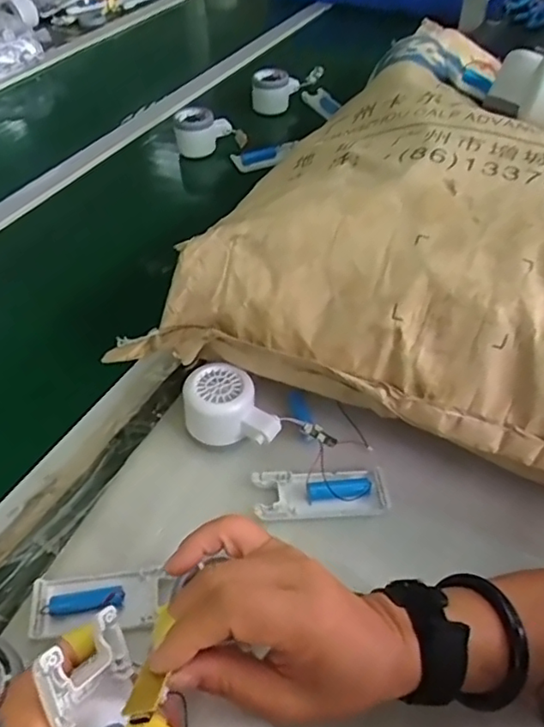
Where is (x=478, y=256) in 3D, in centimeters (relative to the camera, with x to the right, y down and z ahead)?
(13.1, -6.8, 36.6)

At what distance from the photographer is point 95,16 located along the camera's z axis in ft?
4.10

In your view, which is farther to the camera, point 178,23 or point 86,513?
point 178,23

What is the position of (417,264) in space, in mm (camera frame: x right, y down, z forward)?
(95, -65, 374)

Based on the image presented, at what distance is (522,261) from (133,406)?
13.59 inches

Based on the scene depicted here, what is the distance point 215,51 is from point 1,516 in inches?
60.64

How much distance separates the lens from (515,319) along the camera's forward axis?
0.36m

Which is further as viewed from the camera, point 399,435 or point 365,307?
point 399,435

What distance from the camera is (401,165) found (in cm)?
41.1

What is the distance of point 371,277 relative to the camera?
0.38 meters

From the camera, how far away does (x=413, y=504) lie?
45.0 cm

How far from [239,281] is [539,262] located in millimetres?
199

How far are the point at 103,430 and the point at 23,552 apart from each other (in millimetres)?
122

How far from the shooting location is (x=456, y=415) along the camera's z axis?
39.2cm

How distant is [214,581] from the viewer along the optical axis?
25.2 centimetres

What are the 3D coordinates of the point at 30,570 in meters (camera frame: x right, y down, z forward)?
(-0.178, 0.152, 0.425)

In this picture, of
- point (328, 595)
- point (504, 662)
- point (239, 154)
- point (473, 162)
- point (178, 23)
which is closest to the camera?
point (328, 595)

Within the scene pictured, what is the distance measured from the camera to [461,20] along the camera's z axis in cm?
107.7

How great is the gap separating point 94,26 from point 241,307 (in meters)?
1.14

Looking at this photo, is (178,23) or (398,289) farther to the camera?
(178,23)

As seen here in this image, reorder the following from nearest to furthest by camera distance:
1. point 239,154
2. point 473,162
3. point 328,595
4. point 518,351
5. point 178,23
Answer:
point 328,595
point 518,351
point 473,162
point 239,154
point 178,23

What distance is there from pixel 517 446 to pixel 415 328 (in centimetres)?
10.7

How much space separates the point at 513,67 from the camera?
0.54m
